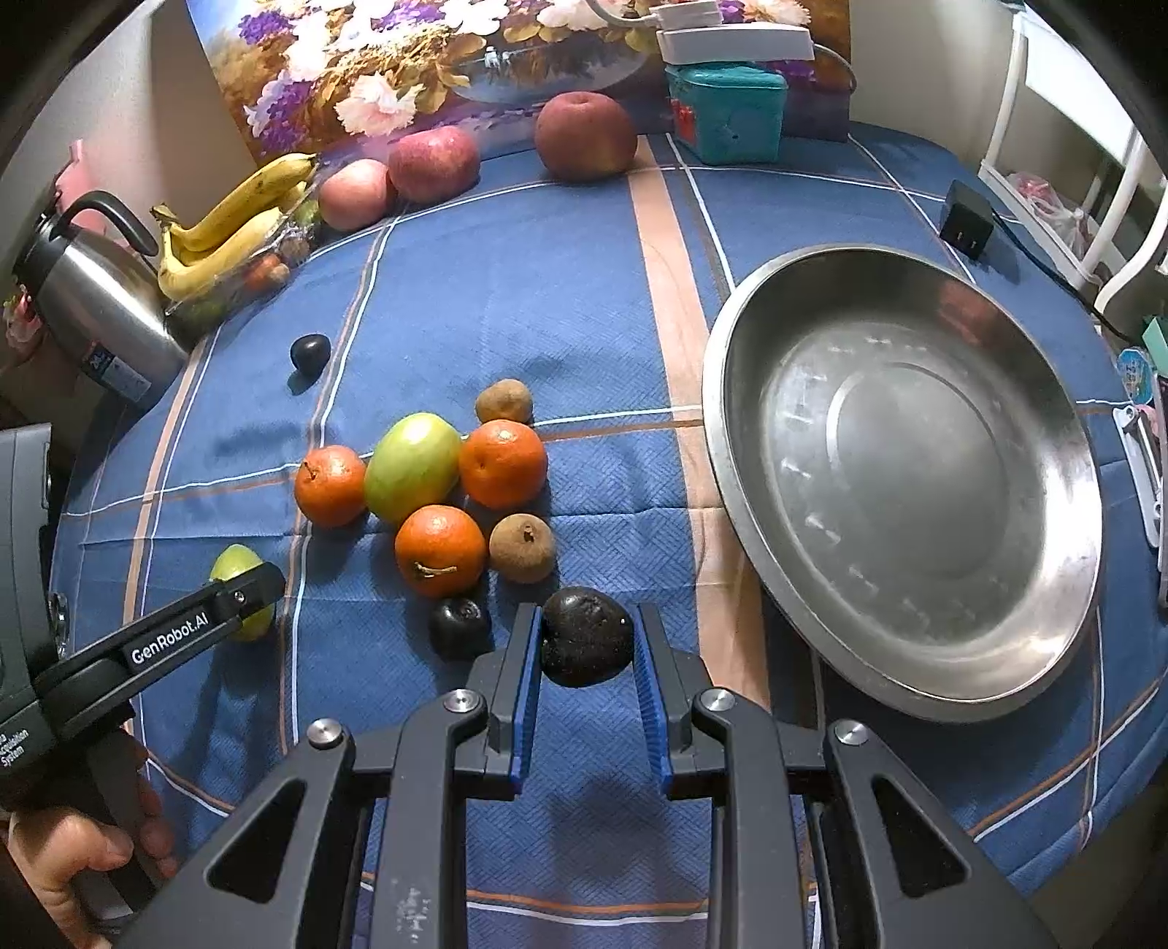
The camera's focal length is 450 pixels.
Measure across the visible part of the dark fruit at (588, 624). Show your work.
Actual span ≈ 2.6 cm
Edges: (588, 587), (588, 686)
Apparent span = 686 - 587 = 99 px
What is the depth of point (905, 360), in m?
0.186
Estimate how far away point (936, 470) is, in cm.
16.5
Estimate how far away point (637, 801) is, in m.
0.140
